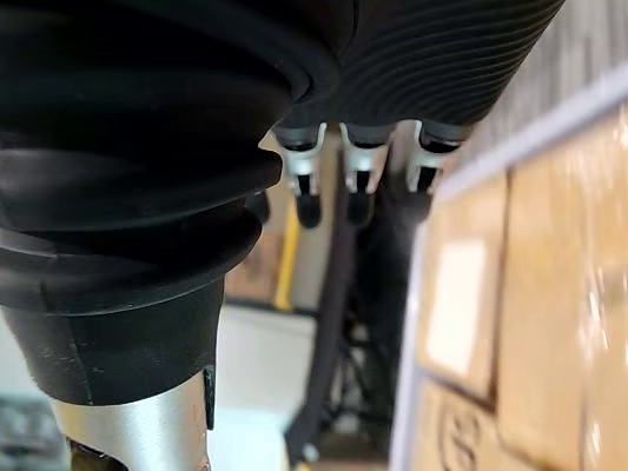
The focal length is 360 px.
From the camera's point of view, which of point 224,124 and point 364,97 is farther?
point 364,97

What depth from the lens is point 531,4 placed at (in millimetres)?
63

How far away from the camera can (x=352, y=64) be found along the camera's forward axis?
0.242 ft

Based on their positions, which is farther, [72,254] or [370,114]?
[370,114]

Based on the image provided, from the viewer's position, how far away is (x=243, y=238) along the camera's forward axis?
2.70 inches

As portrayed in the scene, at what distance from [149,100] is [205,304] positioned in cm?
3.8

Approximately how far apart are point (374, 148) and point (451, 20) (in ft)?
0.272

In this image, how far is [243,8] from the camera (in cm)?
4.6

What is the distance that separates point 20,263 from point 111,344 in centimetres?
2.0

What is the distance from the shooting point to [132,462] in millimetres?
74

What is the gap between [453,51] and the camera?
7.3 centimetres

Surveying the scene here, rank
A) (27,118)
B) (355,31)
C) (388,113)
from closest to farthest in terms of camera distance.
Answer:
(27,118) < (355,31) < (388,113)

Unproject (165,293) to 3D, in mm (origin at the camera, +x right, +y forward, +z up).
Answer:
(-24, 57, -10)

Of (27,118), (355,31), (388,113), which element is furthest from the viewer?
(388,113)

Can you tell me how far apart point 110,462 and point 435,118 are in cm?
11.2

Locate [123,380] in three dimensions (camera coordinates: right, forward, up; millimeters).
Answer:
(-36, 66, -28)

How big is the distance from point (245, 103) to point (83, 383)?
5.8 cm

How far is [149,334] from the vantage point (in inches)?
2.52

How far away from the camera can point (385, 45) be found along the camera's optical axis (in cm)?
6.9

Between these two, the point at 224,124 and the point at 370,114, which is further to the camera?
the point at 370,114

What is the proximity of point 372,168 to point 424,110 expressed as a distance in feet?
0.226

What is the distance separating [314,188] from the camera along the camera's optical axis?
0.552ft

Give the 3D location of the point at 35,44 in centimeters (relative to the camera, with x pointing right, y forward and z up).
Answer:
(-3.1, 4.1, 2.1)
